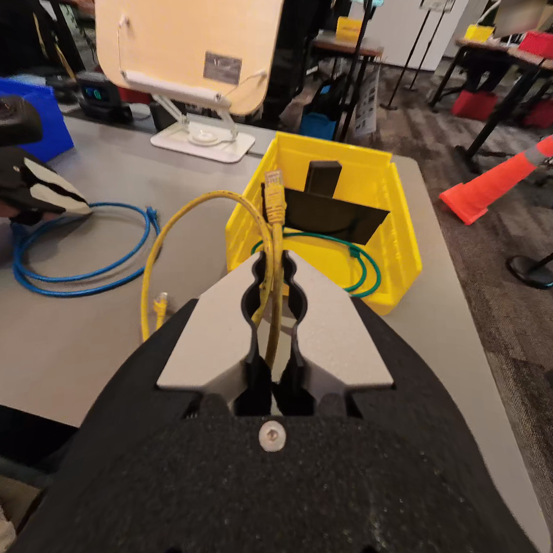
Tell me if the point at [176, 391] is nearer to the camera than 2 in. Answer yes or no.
no
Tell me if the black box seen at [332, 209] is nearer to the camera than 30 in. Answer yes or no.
yes
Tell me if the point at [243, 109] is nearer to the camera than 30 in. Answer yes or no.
yes
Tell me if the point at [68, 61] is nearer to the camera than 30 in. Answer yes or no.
no
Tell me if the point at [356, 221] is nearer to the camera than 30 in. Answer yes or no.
yes
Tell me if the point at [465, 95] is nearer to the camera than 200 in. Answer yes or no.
yes
